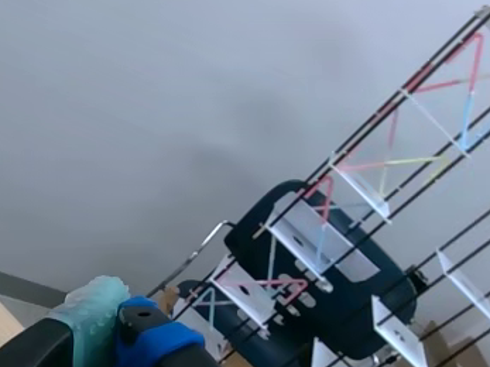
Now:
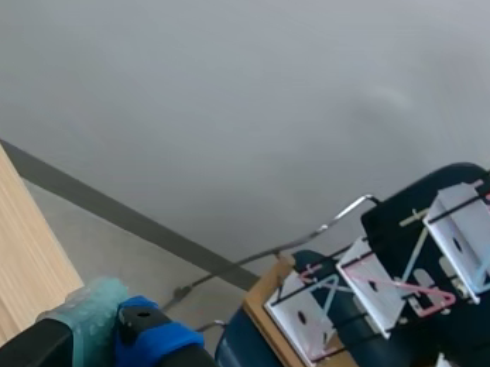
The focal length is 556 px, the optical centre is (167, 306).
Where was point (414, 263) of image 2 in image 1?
[273, 267]
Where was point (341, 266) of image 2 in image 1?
[213, 279]
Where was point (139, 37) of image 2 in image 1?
[3, 127]
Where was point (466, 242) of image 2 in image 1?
[303, 236]
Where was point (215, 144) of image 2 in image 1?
[89, 207]
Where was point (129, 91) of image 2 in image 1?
[3, 174]
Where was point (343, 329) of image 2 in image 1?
[233, 337]
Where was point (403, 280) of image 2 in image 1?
[266, 280]
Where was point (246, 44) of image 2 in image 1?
[95, 118]
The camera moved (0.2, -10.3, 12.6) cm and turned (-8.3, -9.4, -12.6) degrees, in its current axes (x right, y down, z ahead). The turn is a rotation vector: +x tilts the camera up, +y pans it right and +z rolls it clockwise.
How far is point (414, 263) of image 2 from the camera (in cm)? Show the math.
Match in image 1: (273, 267)
Lens distortion: small
Without the rotation = (273, 267) rotated by (8.3, 9.4, 12.6) degrees = (390, 218)
Shift in y = 218 - 263 = -45 px
Pixels from centre = 218 - 306 = -88 px
Depth = (focal length · move down - pixels from centre · move ahead) / shift = (556 · (-10.3) - (-88) · 12.6) / (-45) = (-5726.8 - (-1108.8)) / (-45) = -4618 / (-45) = 102.6 cm
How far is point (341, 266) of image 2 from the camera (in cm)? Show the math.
Match in image 1: (213, 279)
Lens distortion: small
Without the rotation = (213, 279) rotated by (8.3, 9.4, 12.6) degrees = (322, 217)
Shift in y = 217 - 266 = -49 px
Pixels from centre = 217 - 306 = -89 px
Depth = (focal length · move down - pixels from centre · move ahead) / shift = (556 · (-10.3) - (-89) · 12.6) / (-49) = (-5726.8 - (-1121.4)) / (-49) = -4605.4 / (-49) = 94.0 cm
